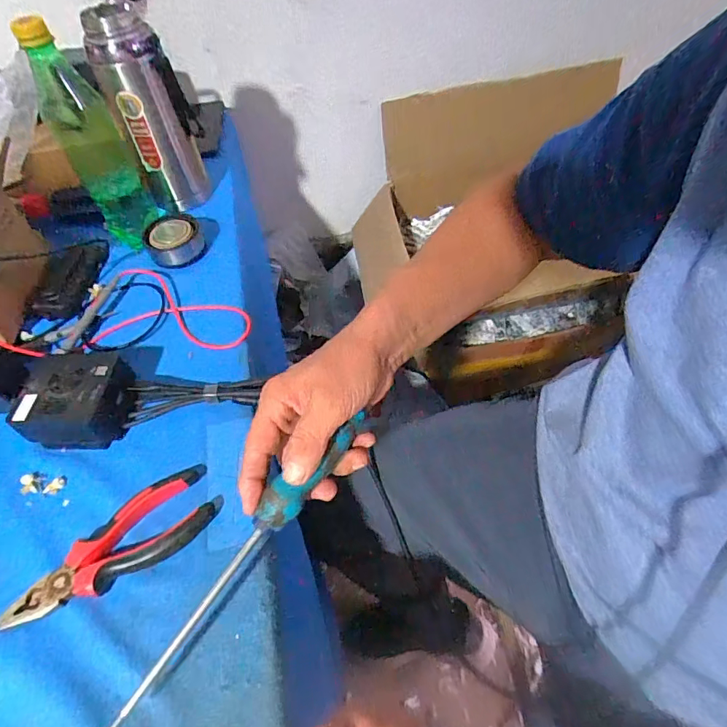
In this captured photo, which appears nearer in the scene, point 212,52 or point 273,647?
point 273,647

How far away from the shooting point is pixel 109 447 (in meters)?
0.413

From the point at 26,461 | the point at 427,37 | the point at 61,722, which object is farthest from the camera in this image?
the point at 427,37

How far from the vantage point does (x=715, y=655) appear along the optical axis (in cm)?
28.5

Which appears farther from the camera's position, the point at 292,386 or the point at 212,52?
the point at 212,52

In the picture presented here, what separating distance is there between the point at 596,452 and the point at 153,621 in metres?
0.351

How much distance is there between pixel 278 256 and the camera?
988mm

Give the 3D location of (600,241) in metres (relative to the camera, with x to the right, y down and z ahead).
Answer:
(0.199, -0.103, 0.392)

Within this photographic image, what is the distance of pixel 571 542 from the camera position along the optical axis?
1.232ft

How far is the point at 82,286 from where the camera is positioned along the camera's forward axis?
0.544 metres

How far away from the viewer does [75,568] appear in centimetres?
33.9

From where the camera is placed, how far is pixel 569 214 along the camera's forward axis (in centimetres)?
38.6

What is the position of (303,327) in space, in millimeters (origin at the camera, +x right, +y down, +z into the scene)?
(-133, -81, 1018)

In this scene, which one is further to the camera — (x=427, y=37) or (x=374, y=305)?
(x=427, y=37)

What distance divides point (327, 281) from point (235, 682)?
2.764 feet

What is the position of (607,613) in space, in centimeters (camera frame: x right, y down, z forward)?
(18.3, 18.7, 35.4)

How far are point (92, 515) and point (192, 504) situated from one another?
0.264ft

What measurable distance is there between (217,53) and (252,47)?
6.5 cm

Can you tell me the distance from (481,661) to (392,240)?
2.730 ft

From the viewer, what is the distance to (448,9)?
2.759 feet

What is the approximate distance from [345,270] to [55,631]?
871 millimetres

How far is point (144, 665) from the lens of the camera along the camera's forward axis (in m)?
0.314

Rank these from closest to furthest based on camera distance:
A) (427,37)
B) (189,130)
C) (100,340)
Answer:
(100,340) < (189,130) < (427,37)
